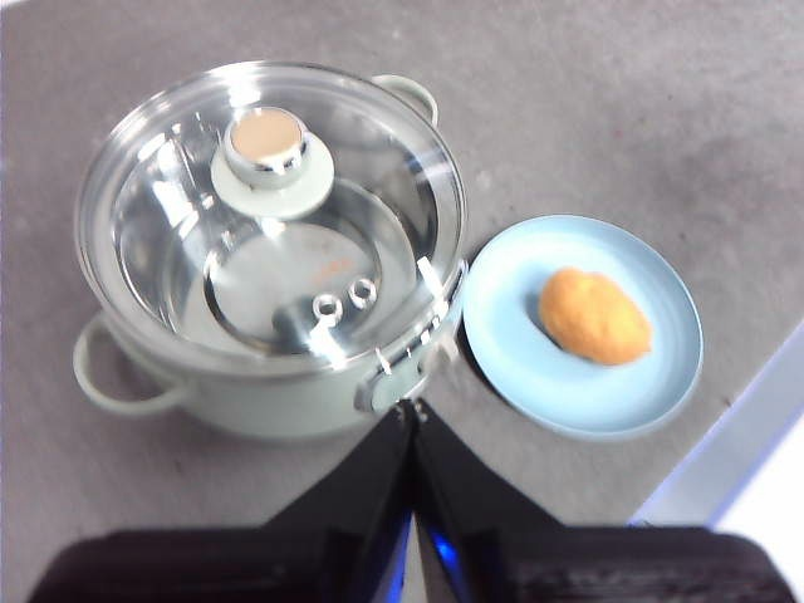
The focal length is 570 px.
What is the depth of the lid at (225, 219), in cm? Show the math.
True span ≈ 24.1 cm
Edge pixels: (77, 219), (461, 219)
Apparent span = 461 - 77 = 384 px
Depth = focal length × true span / apparent span = 570 × 24.1 / 384 = 35.8 cm
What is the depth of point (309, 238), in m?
0.475
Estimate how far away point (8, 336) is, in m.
0.465
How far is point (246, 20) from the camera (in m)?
0.649
